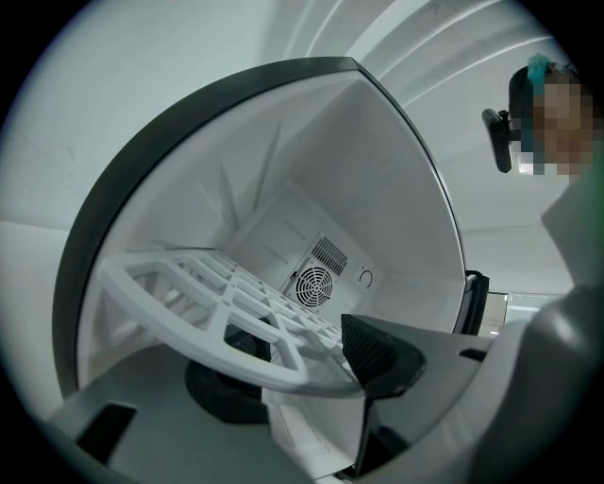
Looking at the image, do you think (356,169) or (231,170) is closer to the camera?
(231,170)

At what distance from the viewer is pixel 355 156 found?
152mm

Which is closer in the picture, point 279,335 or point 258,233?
point 279,335

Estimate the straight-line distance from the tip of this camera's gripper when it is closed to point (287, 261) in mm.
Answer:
154

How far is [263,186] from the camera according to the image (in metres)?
0.138

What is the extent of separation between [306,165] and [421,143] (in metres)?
0.160

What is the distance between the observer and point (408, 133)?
0.320ft

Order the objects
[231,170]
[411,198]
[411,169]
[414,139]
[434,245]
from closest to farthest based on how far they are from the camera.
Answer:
[231,170] → [414,139] → [411,169] → [411,198] → [434,245]

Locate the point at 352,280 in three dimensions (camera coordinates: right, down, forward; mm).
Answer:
(113, 85, 317)

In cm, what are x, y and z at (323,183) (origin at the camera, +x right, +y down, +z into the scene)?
(3.2, -10.0, 22.5)

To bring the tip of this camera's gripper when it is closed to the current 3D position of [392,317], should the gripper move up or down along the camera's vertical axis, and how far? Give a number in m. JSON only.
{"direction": "down", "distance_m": 0.110}

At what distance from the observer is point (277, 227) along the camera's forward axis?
0.825 ft

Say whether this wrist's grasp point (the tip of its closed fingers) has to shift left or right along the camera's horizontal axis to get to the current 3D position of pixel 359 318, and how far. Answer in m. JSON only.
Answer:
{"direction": "right", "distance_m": 0.027}

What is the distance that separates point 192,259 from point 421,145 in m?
0.217

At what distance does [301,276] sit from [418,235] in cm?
21.2

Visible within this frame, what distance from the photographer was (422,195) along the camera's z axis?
0.451ft

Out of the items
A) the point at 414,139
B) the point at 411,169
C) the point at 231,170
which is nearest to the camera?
the point at 231,170

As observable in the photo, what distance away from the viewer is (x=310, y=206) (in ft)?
0.901

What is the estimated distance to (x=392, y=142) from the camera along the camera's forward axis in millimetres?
113

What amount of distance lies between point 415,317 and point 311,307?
21.7 centimetres

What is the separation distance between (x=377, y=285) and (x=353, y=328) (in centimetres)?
32.4

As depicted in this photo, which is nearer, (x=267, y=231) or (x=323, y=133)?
(x=323, y=133)

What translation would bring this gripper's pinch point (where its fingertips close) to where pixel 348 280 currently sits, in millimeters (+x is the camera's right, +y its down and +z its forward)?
(94, 30, 203)

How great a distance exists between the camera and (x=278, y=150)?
9.3cm

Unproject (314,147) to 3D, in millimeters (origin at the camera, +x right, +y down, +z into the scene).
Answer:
(14, -129, 170)

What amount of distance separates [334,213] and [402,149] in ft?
0.562

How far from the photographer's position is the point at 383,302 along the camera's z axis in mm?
306
